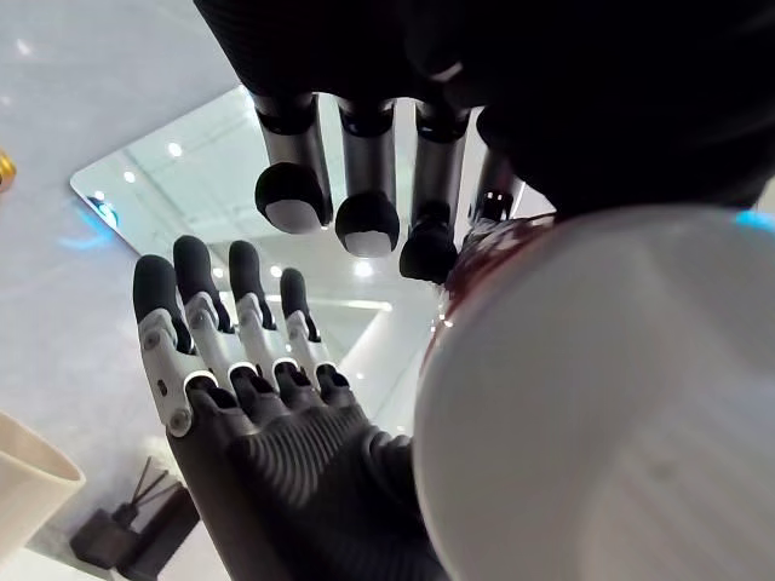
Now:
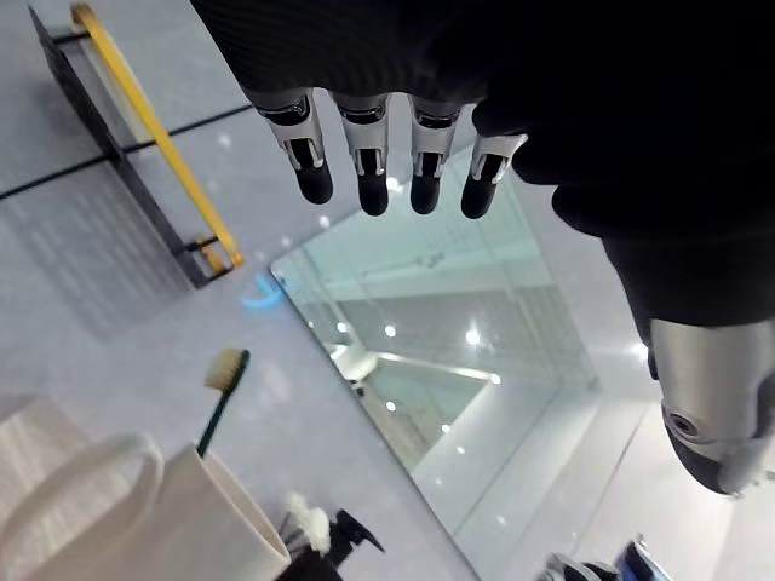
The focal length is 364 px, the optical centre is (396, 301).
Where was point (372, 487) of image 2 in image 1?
hidden
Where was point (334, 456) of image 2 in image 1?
hidden
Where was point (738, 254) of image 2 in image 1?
on the gripper
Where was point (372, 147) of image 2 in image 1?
moved
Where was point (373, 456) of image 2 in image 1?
hidden
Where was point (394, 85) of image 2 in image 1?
on the gripper
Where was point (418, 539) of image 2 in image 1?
hidden
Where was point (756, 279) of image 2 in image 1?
on the gripper
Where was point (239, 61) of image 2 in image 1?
on the gripper
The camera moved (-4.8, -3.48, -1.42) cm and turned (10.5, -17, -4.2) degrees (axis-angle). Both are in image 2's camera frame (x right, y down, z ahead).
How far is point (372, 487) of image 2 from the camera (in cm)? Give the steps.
In image 1: hidden, so can't triangulate
Depth ≈ 83.0 cm
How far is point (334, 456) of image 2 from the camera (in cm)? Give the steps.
In image 1: hidden, so can't triangulate
Depth ≈ 77.2 cm
